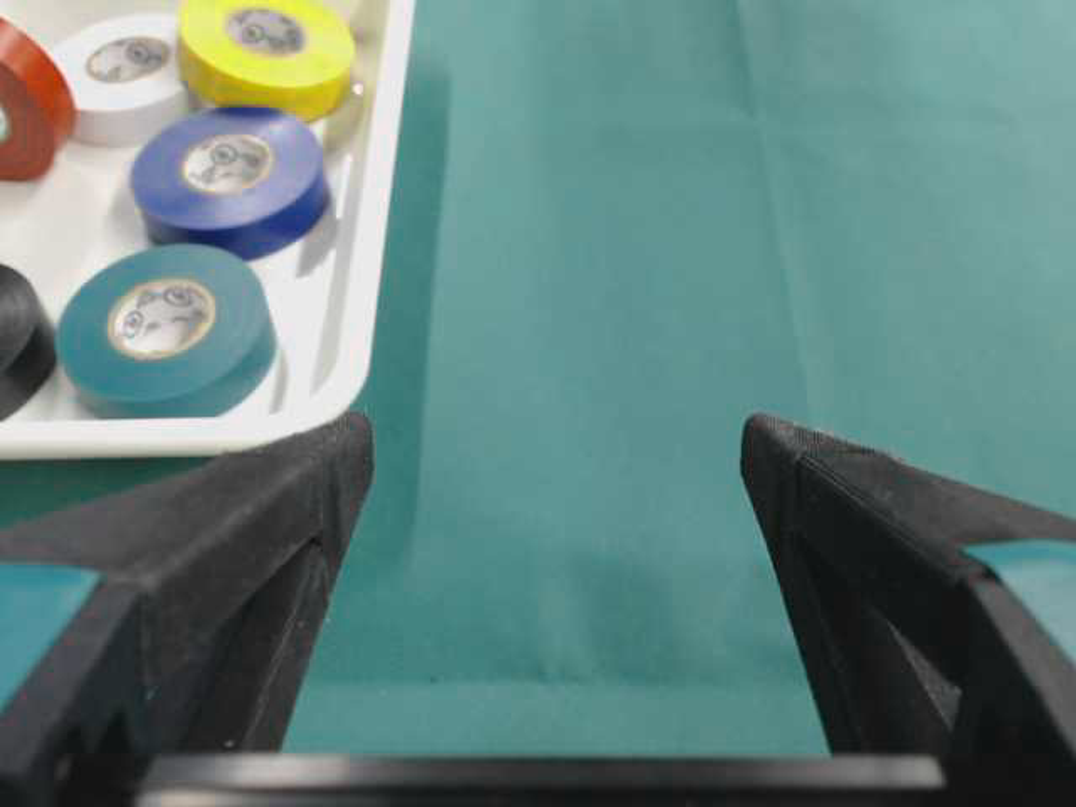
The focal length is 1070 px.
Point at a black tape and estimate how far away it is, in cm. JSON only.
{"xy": [27, 353], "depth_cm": 37.2}
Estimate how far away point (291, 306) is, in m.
0.401
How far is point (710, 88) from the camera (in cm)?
47.9
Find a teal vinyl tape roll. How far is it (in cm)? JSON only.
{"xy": [165, 337], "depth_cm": 39.6}
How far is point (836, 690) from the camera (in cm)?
12.8
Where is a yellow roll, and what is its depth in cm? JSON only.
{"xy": [281, 54], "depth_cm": 45.5}
